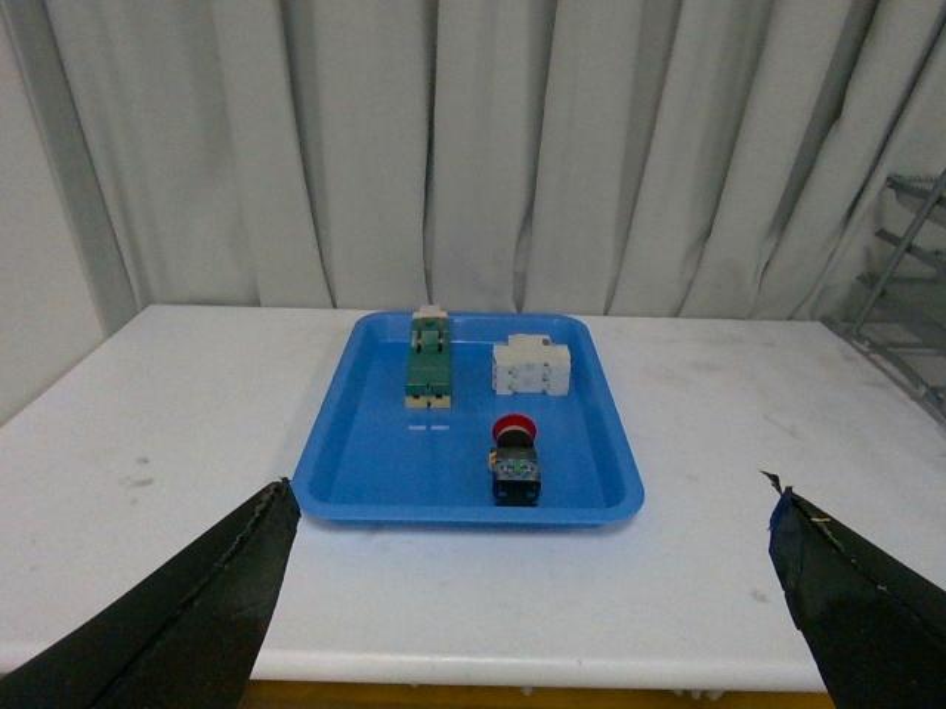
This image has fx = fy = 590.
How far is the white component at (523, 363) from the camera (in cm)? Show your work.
Physical size ~ 7.5 cm
Opposite edges: (492, 363), (569, 365)
Apparent size = sqrt((569 - 492)**2 + (365 - 363)**2) = 77 px
Depth = focal length * physical size / apparent size = 590 * 7.5 / 77 = 57.5 cm
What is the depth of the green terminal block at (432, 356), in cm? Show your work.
Physical size ~ 4.2 cm
Opposite edges: (408, 356), (450, 356)
Apparent size = 450 - 408 = 42 px
Depth = focal length * physical size / apparent size = 590 * 4.2 / 42 = 59.0 cm
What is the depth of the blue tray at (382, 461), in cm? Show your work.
Physical size ~ 25.8 cm
Opposite edges: (316, 416), (618, 421)
Apparent size = sqrt((618 - 316)**2 + (421 - 416)**2) = 302 px
Depth = focal length * physical size / apparent size = 590 * 25.8 / 302 = 50.4 cm
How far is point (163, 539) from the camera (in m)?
0.426
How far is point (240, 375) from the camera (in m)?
0.619
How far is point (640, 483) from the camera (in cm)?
44.2
